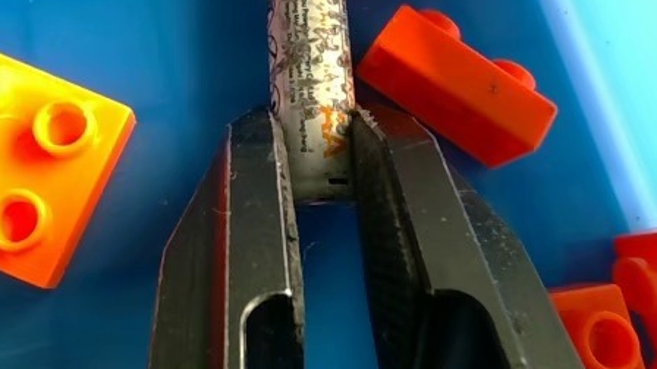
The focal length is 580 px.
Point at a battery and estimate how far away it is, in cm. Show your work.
Location: (307, 56)
Endpoints: (270, 70), (351, 62)
Apparent size = sqrt((351 - 270)^2 + (70 - 62)^2) = 81 px
True size: about 1.3 cm
Distance from the camera = focal length * true size / apparent size = 580 * 1.3 / 81 = 9.3 cm
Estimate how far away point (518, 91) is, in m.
0.10
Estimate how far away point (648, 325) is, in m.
0.10
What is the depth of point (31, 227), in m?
0.08
